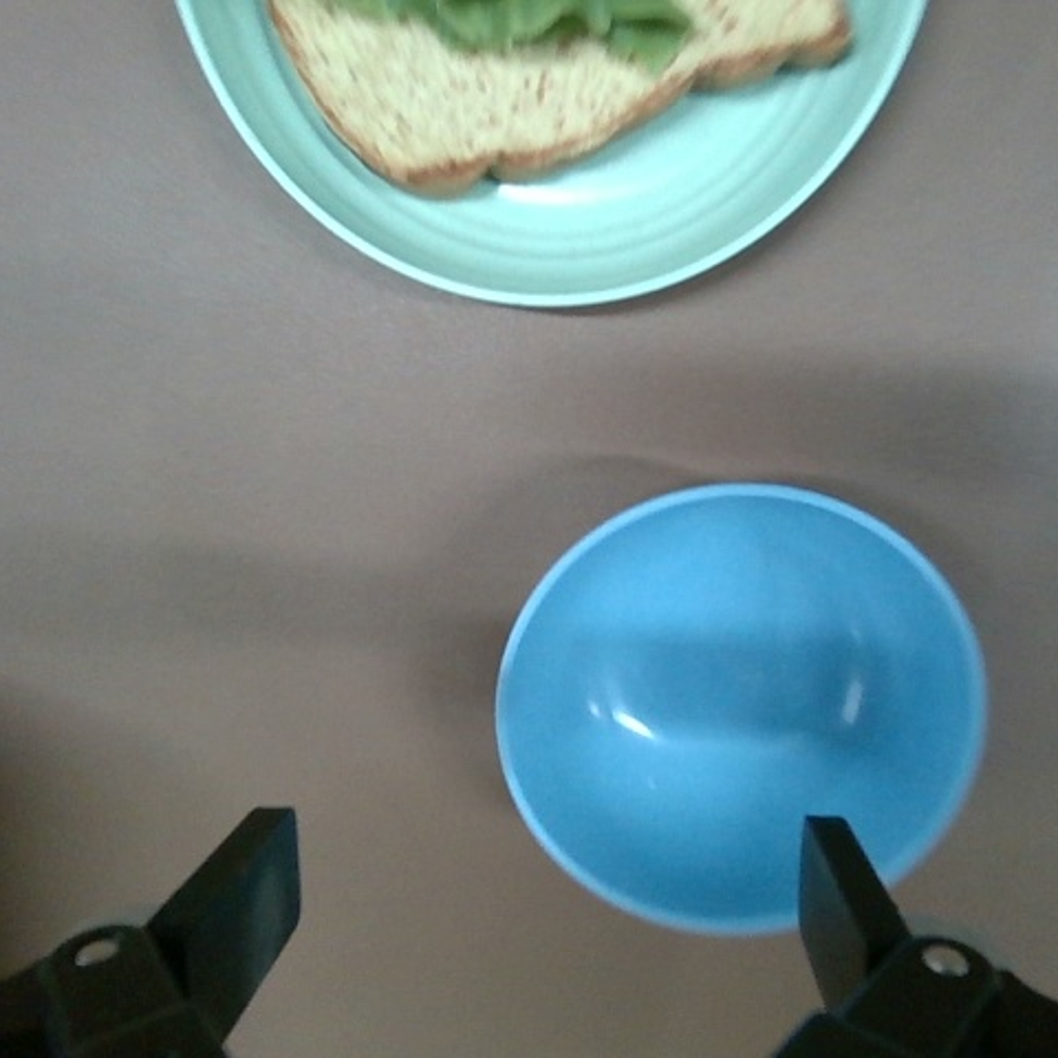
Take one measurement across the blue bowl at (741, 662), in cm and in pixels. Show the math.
Physical size ~ 13.4 cm
Edge pixels: (499, 709), (984, 709)
Apparent size = 984 - 499 = 485 px
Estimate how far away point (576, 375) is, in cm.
26.9
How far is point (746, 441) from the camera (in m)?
0.273
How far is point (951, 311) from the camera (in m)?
0.262
